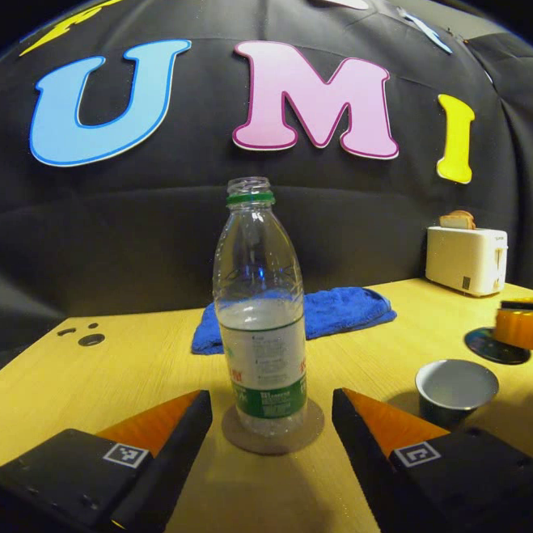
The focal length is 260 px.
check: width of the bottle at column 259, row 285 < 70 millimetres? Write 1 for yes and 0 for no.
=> 1
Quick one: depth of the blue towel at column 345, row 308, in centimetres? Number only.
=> 42
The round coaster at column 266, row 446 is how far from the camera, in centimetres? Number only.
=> 16
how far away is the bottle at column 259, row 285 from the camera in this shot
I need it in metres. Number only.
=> 0.14
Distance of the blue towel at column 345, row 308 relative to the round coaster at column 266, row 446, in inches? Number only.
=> 12
